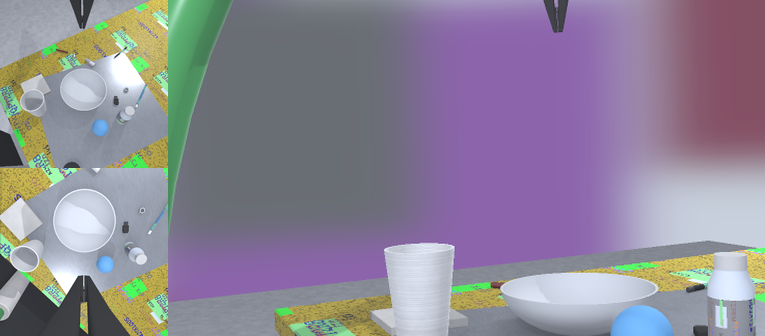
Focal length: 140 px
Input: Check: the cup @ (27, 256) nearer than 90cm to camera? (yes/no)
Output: yes
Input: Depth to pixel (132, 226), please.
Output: 44.4cm
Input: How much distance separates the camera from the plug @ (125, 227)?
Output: 43.5cm
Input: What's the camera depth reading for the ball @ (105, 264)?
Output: 42.6cm
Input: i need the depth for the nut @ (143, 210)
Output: 42.3cm
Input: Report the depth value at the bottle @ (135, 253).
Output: 39.0cm
